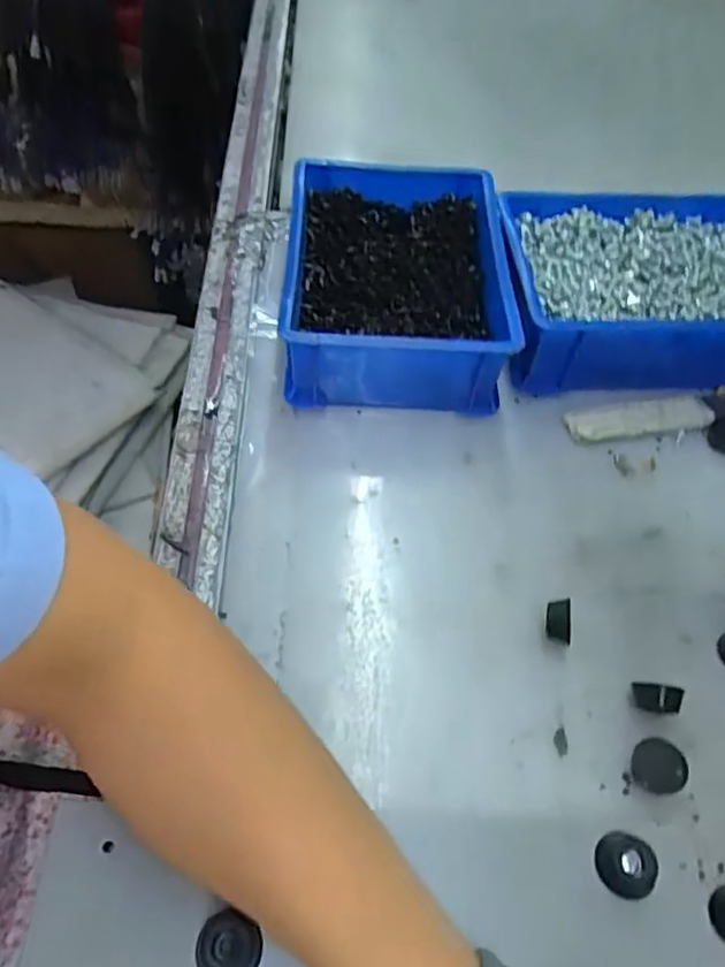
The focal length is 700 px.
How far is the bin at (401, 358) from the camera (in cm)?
48.9
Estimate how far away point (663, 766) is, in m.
0.324
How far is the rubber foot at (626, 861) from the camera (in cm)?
29.6
